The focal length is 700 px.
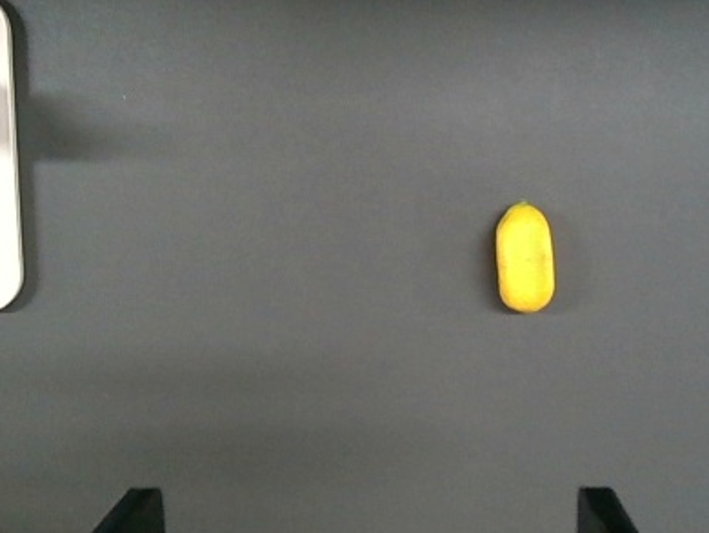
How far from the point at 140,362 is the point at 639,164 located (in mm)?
452

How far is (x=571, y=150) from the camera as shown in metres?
0.562

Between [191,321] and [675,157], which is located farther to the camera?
[191,321]

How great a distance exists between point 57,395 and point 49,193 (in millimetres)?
175

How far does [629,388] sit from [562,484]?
0.103 meters

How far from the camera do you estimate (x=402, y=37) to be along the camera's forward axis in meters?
0.562

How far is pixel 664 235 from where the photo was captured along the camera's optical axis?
565mm

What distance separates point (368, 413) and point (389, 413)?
0.019 m

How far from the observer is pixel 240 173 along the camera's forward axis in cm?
58.8

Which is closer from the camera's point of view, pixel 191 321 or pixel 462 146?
pixel 462 146

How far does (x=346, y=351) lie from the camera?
0.601 m

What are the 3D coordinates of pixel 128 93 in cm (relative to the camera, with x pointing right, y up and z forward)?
(-18.5, 14.2, 58.7)

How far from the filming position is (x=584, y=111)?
557 millimetres

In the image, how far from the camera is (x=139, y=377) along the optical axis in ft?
2.032

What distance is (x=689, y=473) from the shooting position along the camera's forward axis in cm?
59.0

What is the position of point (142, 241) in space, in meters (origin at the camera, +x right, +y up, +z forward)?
(-0.177, 0.022, 0.603)

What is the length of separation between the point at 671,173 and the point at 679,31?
0.373ft

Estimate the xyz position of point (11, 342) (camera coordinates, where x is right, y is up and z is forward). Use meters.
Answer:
(-0.294, -0.066, 0.624)

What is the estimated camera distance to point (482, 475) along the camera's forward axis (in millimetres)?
606

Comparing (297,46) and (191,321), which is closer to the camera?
(297,46)

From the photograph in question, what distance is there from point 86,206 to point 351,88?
0.243 metres
